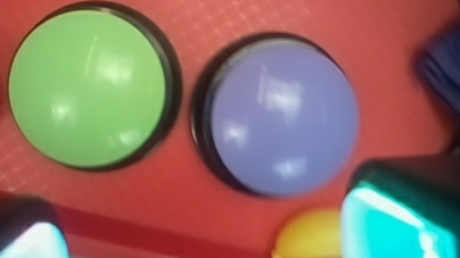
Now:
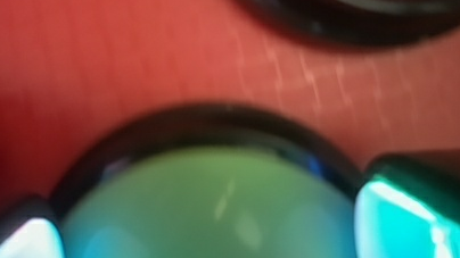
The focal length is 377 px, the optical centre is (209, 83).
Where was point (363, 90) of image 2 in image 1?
[156, 8]
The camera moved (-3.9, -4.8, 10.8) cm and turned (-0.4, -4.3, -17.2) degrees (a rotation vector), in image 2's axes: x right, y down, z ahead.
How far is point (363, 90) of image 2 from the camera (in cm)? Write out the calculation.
Same point in image 1: (156, 8)
Lens distortion: small
Corrected for the turn = (156, 8) rotated by (0.4, 4.3, 17.2) degrees = (209, -2)
Parallax in x = 209 − 363 = -154 px
Pixels from centre = 209 − 209 = 0 px
Depth = (focal length × move right − pixels from centre × move ahead) / parallax = (377 × (-3.9) − 0 × 10.8) / (-154) = (-1470.3 − 0) / (-154) = -1470.3 / (-154) = 9.5 cm
